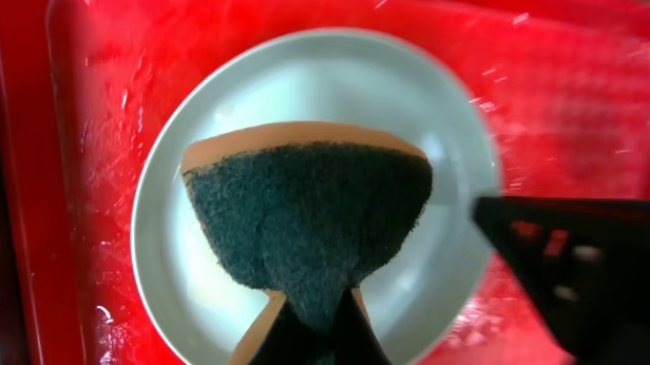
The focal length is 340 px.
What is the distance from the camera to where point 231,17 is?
0.152m

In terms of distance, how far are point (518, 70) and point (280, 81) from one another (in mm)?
146

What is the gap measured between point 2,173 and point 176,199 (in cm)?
6.3

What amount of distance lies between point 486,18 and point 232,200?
0.187m

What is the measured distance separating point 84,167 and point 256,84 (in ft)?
0.270

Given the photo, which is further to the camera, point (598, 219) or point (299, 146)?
point (598, 219)

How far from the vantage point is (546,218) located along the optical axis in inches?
6.11

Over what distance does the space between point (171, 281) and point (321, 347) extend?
113mm

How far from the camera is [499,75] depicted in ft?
0.664

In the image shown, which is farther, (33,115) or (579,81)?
(579,81)

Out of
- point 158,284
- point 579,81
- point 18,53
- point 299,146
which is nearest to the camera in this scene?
point 299,146

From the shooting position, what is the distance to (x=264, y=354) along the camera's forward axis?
2.39 inches

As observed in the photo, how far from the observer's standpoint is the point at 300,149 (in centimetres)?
7.8

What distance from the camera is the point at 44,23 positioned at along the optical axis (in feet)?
0.431

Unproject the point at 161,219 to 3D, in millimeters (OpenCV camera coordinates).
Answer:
(-76, 17, 158)

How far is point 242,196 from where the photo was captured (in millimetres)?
78

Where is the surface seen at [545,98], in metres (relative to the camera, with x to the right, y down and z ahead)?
(0.139, -0.053, 0.217)

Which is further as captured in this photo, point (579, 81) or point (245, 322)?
point (579, 81)

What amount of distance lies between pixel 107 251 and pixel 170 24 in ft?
0.342

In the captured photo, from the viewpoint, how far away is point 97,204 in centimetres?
14.9

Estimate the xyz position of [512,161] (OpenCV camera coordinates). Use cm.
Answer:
(11.9, -1.3, 21.8)

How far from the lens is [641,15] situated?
21.8 centimetres

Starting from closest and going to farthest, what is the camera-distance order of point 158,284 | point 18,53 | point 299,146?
point 299,146 < point 18,53 < point 158,284
